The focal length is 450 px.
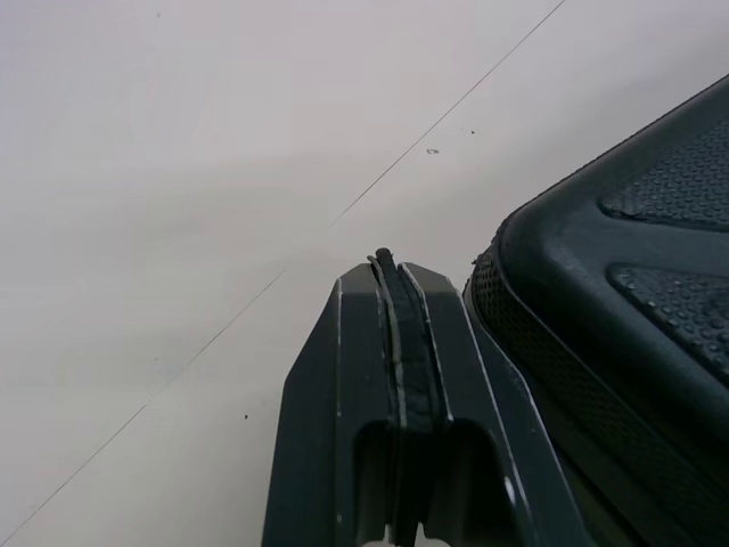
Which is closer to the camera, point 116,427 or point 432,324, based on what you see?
point 432,324

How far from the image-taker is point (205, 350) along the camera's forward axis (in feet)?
0.409

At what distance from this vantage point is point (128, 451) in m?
0.112

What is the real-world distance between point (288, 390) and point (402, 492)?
0.021 m

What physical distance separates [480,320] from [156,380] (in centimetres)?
8.9

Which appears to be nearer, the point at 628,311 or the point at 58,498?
the point at 628,311

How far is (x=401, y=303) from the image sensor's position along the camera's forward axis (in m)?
0.071

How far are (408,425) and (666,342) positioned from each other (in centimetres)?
4.2

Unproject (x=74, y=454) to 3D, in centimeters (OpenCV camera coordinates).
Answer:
(-7.6, 4.8, 11.4)

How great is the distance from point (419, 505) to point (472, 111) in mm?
138

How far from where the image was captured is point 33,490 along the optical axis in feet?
0.362

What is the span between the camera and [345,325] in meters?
0.066

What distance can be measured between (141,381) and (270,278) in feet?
0.149

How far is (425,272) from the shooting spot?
0.079 metres

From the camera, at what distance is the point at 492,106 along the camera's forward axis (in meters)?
0.162

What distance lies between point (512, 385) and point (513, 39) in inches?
6.73

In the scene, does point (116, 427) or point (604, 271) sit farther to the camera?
point (116, 427)

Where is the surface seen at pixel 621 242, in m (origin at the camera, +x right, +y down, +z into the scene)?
(0.045, -0.005, 0.078)

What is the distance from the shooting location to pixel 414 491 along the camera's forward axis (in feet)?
0.201

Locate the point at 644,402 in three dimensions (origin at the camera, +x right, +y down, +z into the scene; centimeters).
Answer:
(4.2, 2.0, 6.7)

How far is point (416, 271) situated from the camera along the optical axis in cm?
7.9
